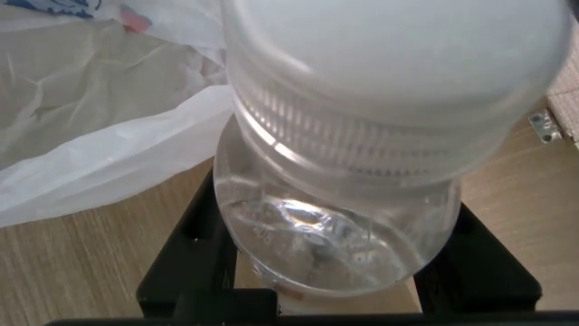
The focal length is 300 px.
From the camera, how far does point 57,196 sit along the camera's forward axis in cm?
16.1

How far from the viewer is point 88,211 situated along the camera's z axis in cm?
17.8

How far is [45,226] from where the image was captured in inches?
6.36

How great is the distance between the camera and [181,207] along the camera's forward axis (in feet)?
0.713

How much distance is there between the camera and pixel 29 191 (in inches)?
6.12

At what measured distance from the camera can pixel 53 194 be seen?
0.159 metres

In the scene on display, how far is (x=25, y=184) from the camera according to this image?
0.511 feet
